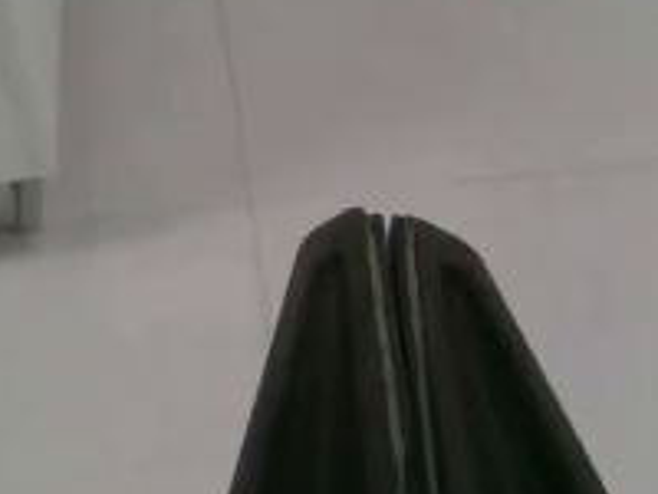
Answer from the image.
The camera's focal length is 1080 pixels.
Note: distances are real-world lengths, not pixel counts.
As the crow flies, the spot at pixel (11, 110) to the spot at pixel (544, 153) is 52.7 cm.
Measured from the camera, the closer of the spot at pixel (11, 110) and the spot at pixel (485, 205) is the spot at pixel (11, 110).
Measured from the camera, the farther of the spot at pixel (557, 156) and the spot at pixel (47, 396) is the spot at pixel (557, 156).
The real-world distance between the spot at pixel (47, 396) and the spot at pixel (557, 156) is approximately 54.3 cm.
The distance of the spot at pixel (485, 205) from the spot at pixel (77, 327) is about 39.5 cm.
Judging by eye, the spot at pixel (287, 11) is 122.8 cm from the camera.
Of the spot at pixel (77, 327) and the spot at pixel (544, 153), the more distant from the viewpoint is the spot at pixel (544, 153).
